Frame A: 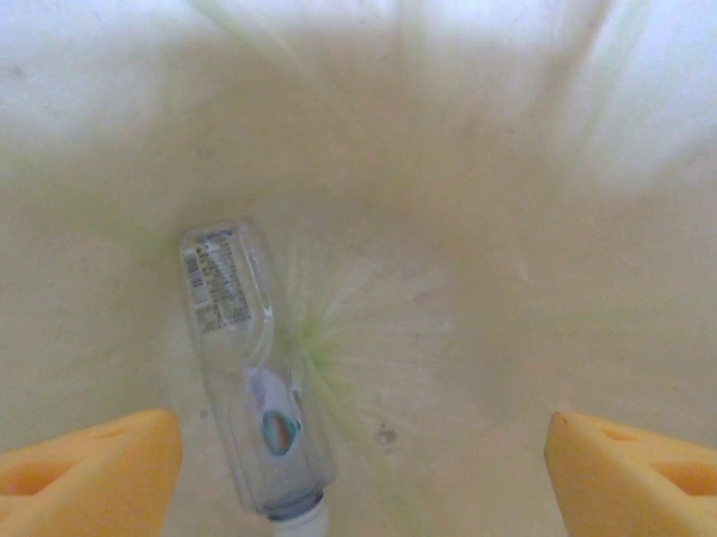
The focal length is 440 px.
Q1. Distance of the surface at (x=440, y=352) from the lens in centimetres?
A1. 29.5 centimeters.

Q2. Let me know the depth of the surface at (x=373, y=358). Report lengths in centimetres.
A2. 29.1 centimeters.

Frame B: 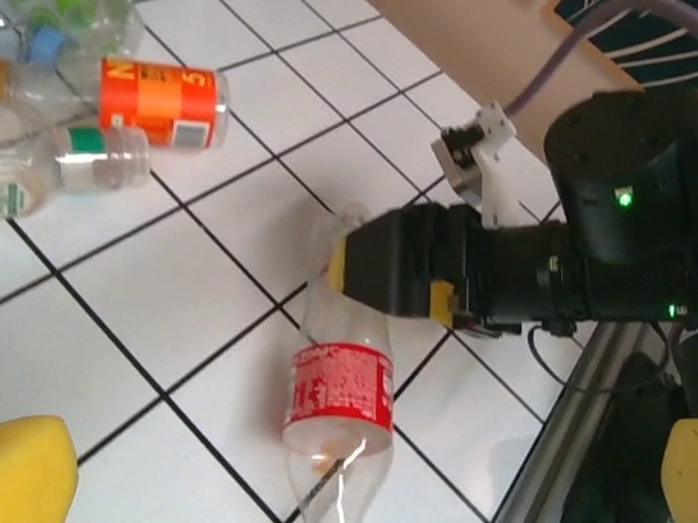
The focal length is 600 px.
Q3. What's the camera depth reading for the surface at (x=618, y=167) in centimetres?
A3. 23.7 centimeters.

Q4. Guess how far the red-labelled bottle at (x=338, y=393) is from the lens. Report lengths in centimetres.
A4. 33.3 centimeters.

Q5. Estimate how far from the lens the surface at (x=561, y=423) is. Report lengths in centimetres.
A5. 46.2 centimeters.

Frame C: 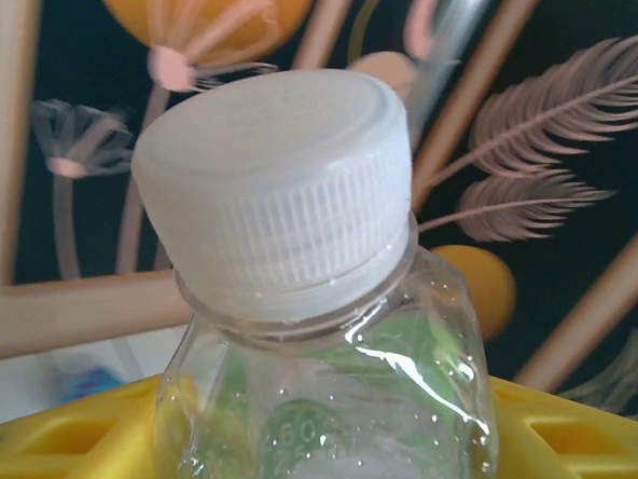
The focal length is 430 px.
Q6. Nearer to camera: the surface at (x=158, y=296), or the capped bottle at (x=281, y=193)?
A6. The capped bottle at (x=281, y=193).

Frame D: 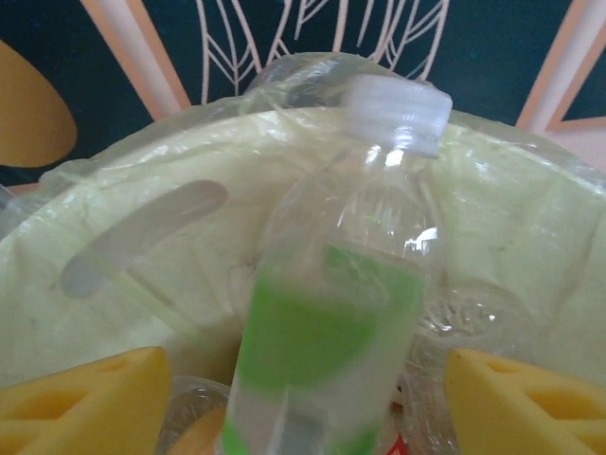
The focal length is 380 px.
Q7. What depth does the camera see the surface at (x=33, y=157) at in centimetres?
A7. 39.1 centimeters.

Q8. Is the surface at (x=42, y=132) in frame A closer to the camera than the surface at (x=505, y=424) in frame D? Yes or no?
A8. No.

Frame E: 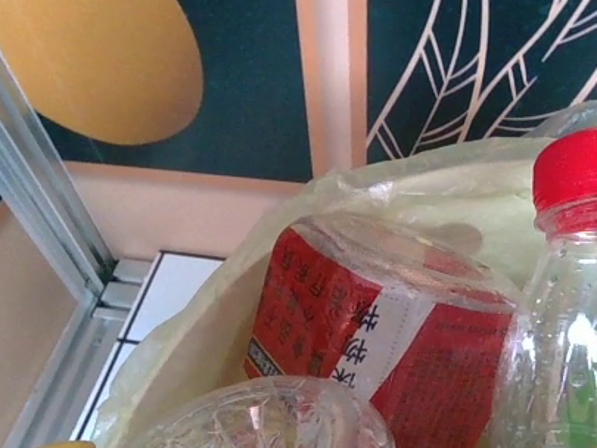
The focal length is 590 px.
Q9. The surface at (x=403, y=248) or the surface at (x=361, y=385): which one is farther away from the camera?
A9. The surface at (x=403, y=248).

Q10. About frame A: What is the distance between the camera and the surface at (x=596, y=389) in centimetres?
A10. 29.7 centimeters.

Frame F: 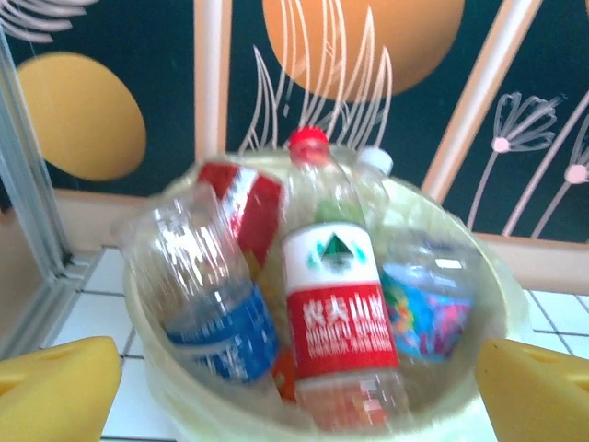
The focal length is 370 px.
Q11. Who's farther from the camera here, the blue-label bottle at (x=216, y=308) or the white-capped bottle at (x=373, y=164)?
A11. The white-capped bottle.

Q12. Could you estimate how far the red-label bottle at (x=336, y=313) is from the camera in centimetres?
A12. 20.5 centimeters.

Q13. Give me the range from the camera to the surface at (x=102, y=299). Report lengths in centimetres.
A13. 54.6 centimeters.

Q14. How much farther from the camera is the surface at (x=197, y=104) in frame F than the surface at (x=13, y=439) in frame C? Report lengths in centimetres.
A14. 41.4 centimeters.

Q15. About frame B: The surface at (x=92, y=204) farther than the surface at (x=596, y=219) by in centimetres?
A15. 14.6 centimeters.

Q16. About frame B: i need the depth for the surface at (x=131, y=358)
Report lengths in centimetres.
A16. 35.7 centimeters.

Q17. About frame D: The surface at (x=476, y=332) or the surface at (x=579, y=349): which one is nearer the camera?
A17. The surface at (x=579, y=349).

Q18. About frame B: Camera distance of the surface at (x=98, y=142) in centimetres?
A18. 37.0 centimeters.

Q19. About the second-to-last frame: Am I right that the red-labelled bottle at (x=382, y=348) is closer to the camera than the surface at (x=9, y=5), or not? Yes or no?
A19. Yes.

